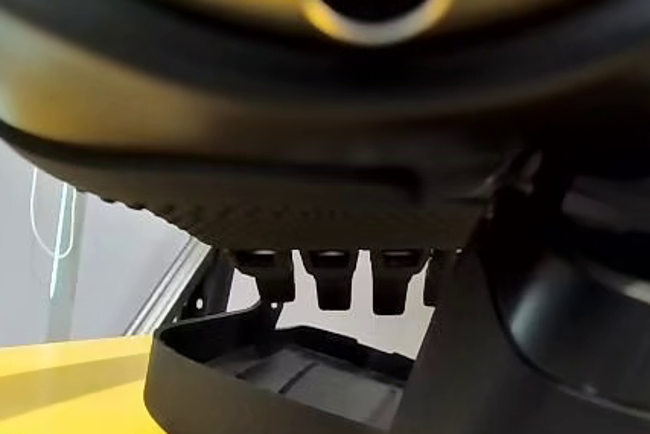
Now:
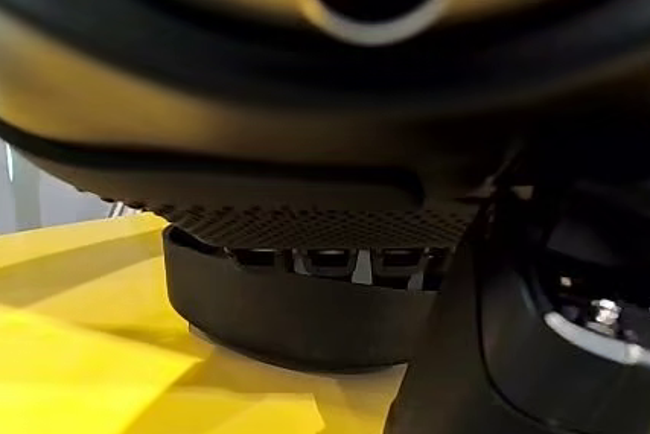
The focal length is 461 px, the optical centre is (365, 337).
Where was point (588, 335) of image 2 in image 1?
moved
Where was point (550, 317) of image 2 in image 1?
moved
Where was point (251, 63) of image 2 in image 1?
on the gripper
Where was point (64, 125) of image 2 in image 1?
on the gripper
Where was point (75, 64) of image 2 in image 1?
on the gripper
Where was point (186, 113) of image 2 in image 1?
on the gripper
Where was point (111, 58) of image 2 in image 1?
on the gripper
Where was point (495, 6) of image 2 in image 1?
on the gripper
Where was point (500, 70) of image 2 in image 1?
on the gripper
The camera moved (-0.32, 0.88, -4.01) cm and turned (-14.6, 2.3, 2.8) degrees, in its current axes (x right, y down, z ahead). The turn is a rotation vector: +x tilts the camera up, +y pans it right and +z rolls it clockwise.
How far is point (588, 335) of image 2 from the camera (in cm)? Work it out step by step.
In image 1: it moved, so can't triangulate
Depth ≈ 5.0 cm
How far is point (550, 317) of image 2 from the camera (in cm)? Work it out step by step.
In image 1: it moved, so can't triangulate
Depth ≈ 5.1 cm
